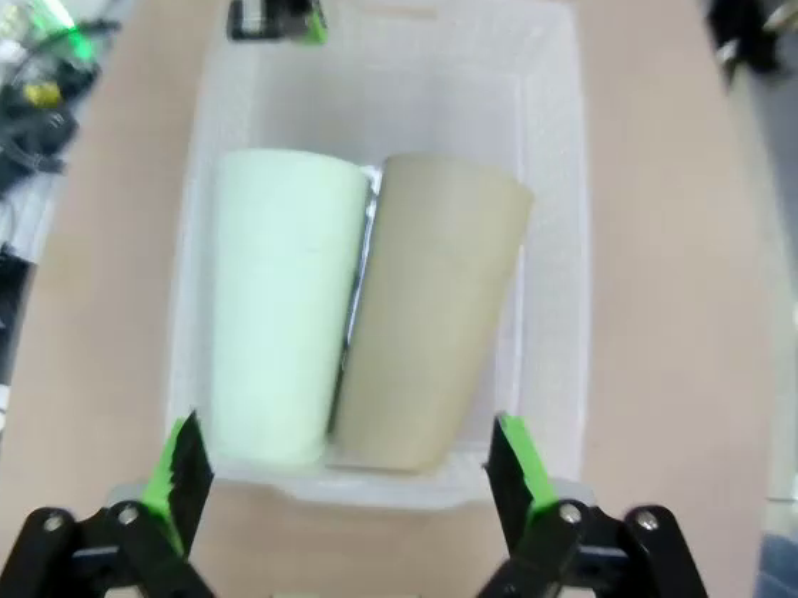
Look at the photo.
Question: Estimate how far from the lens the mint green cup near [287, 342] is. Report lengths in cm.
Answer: Looks like 24.4 cm.

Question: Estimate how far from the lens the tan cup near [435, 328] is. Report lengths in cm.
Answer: Looks like 23.8 cm.

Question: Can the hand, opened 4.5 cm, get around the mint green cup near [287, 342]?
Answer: no

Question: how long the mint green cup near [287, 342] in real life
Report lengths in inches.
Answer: Estimated 6.1 in.

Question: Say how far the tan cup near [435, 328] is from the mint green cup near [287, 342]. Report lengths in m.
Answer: I get 0.070 m.

